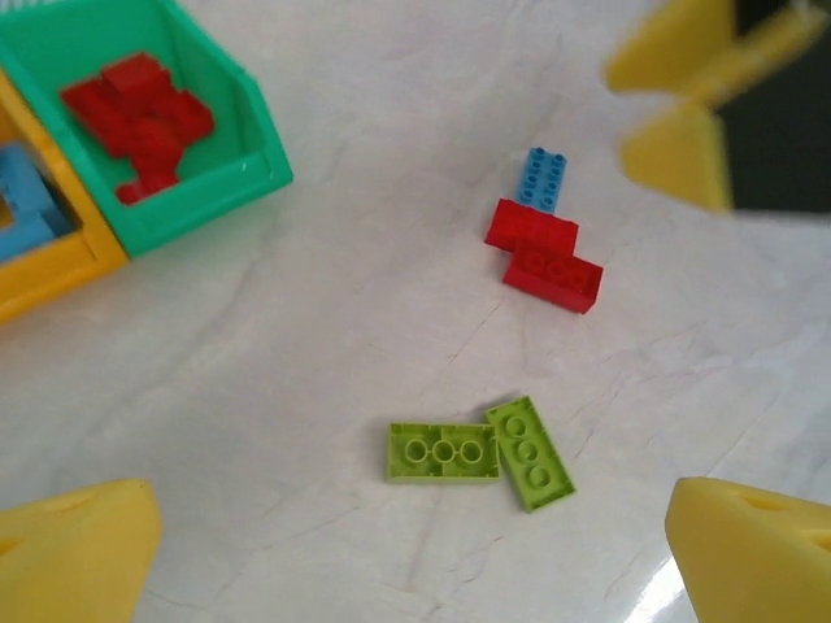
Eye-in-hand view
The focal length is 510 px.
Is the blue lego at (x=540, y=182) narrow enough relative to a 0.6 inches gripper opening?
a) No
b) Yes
a
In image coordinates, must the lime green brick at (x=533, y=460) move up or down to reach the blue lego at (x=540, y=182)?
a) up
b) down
a
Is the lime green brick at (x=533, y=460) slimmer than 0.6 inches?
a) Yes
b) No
b
